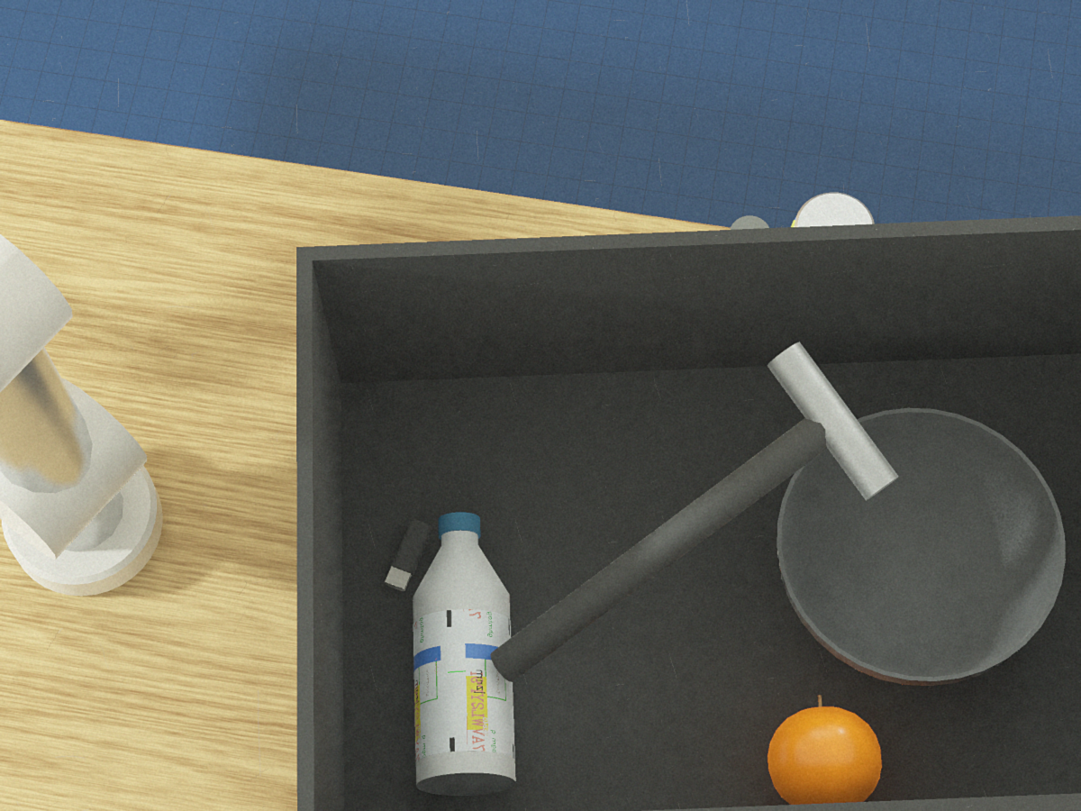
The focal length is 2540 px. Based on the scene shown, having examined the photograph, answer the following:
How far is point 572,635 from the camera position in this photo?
172.8cm

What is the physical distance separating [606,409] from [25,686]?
466 millimetres

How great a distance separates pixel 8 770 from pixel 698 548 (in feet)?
1.693

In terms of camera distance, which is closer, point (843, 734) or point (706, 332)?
point (843, 734)

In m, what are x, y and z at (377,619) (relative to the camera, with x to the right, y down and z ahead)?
(-0.117, 0.154, 1.827)

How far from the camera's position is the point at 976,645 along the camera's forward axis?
178.9 centimetres

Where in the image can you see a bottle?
(461, 669)

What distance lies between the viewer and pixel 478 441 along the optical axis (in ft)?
6.155

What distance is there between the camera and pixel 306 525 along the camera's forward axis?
5.329ft

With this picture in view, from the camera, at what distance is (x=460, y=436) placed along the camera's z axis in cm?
187.8

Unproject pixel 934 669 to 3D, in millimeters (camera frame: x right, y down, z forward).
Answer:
(276, 184, 1777)

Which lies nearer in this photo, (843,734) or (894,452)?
(843,734)

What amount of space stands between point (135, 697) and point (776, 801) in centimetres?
46.0

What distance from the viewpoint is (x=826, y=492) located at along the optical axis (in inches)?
71.62

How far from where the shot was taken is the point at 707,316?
5.920ft

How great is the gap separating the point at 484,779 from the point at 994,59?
1238 millimetres

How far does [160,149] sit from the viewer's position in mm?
1973
